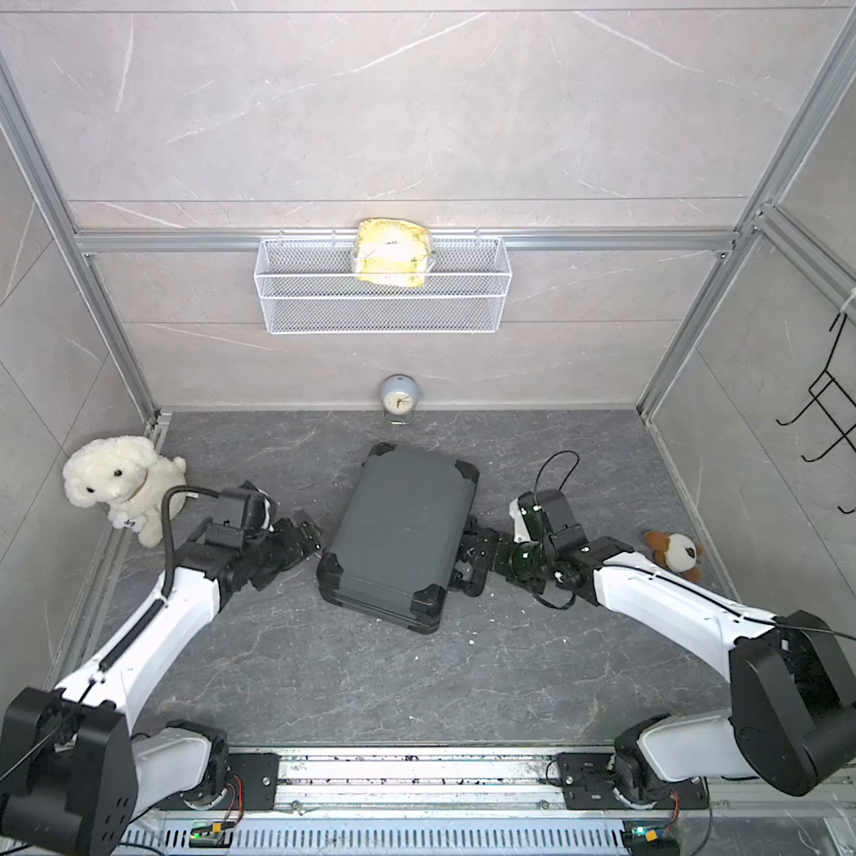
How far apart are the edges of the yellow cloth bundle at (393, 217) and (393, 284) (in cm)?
10.6
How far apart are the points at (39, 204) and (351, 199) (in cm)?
52.0
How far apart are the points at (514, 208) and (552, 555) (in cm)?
60.5
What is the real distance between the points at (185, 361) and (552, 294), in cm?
79.6
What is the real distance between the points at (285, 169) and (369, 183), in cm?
13.9
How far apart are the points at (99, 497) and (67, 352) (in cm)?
28.6
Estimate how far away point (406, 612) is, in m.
0.83
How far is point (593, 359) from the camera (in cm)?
116.8
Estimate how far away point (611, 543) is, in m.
0.65
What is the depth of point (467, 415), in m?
1.22
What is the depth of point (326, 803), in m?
0.74
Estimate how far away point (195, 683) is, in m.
0.85
